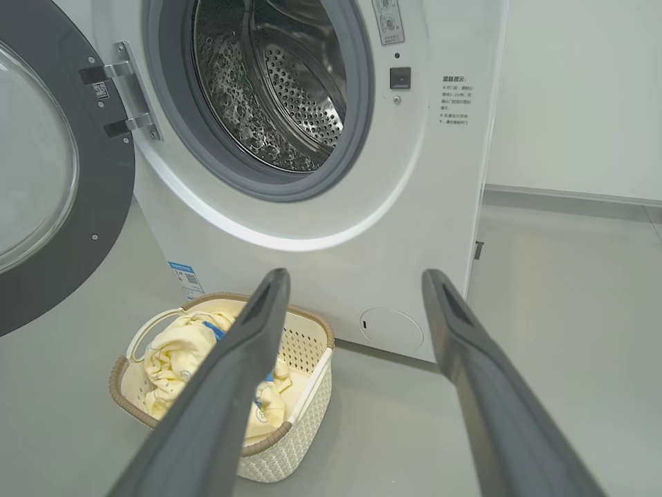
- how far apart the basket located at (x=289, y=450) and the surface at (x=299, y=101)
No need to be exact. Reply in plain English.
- Somewhere around 26 in.
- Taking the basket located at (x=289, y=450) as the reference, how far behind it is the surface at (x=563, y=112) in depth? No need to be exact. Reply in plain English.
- 16 in more distance.
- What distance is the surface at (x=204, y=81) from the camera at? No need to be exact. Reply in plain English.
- The camera is 22 in from the surface at (x=204, y=81).
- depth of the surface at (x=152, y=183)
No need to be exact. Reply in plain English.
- About 23 in.
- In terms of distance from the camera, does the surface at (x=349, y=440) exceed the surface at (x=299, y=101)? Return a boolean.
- False
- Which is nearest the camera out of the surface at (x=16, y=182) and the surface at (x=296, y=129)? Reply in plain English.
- The surface at (x=16, y=182) is in front.
